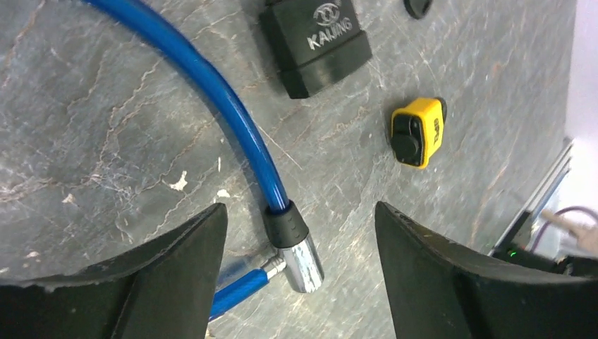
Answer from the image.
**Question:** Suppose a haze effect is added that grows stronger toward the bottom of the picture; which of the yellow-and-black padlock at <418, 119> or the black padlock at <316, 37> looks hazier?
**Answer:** The yellow-and-black padlock

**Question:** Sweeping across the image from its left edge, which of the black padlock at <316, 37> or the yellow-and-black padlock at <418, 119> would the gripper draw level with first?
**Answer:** The black padlock

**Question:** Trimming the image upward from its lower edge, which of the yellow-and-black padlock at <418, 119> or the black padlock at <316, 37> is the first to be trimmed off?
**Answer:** The yellow-and-black padlock

